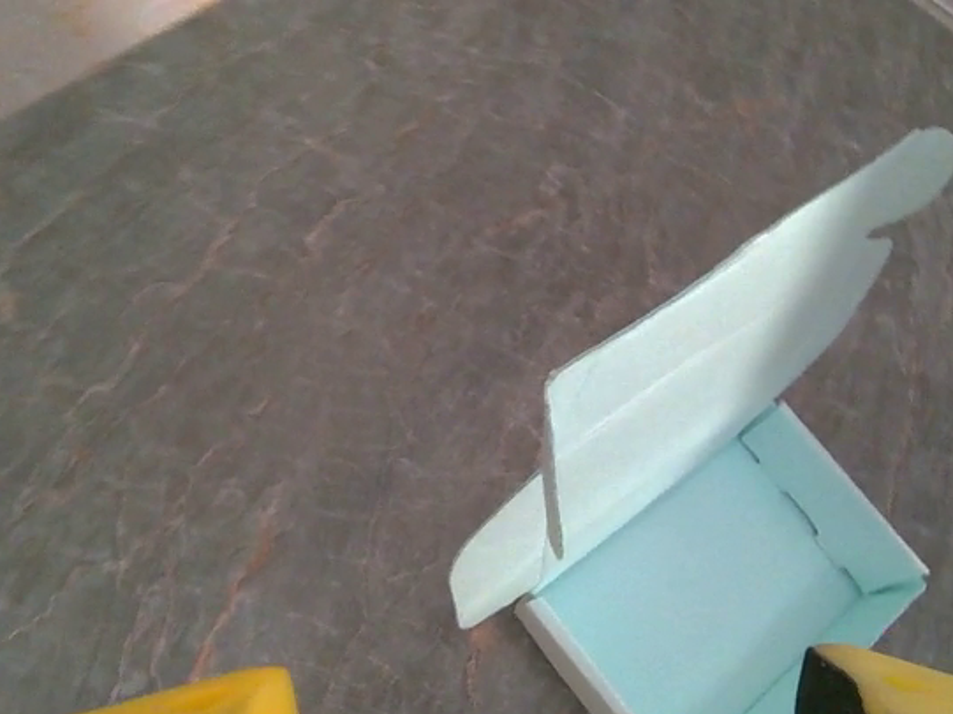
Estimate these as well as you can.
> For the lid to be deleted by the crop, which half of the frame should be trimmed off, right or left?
Right.
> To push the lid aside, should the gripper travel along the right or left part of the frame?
Right.
